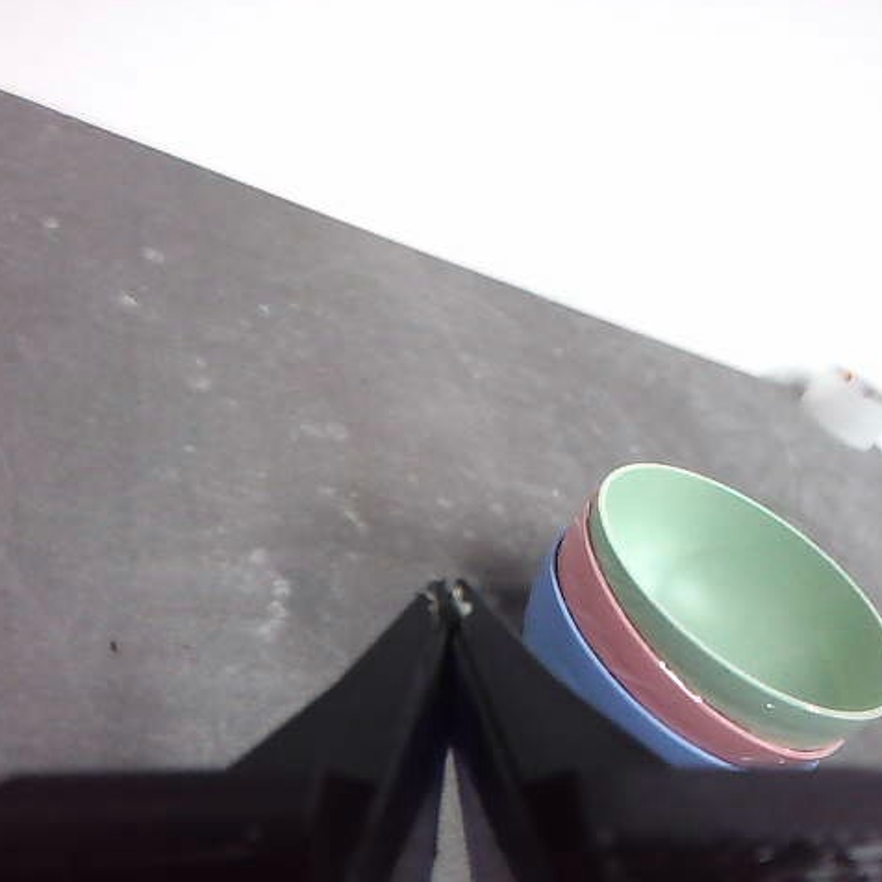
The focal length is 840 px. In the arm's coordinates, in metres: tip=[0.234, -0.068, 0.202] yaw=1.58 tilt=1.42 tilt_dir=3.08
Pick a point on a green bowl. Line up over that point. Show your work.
Green bowl: pixel (743, 593)
Going straight down, the gripper lands: below the image
Error right in the image ~ 0.228 m
Error up in the image ~ 0.241 m
Image right, in the arm's axes = (cos(yaw), sin(yaw)) = (cos(1.58), sin(1.58)) = (-0.009, 1.000)
Image up, in the arm's axes = (-sin(yaw), cos(yaw)) = (-1.000, -0.009)
Move = error right * image right + error up * image up = 0.228 * (-0.009, 1.000) + 0.241 * (-1.000, -0.009) = (-0.243, 0.226) m
Goal = tip + move = (0.234, -0.068) + (-0.243, 0.226) = (-0.009, 0.158) m
Distance to move = sqrt((-0.243)**2 + 0.226**2) = 0.332 m
Lined up to begin with (within 0.02 m)? 0.332 >= 0.02, so no
